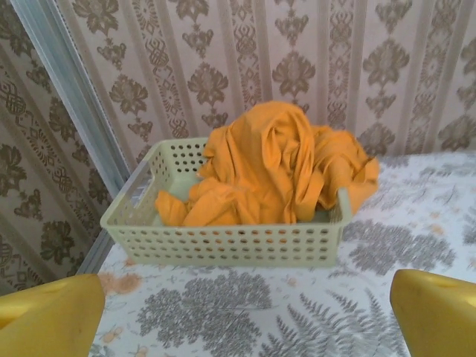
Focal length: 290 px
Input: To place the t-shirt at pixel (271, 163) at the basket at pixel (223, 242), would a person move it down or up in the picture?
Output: down
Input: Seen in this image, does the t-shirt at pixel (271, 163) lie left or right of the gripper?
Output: right
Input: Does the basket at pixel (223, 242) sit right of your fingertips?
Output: no
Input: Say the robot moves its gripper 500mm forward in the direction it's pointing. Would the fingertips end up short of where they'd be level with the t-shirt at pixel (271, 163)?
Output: no
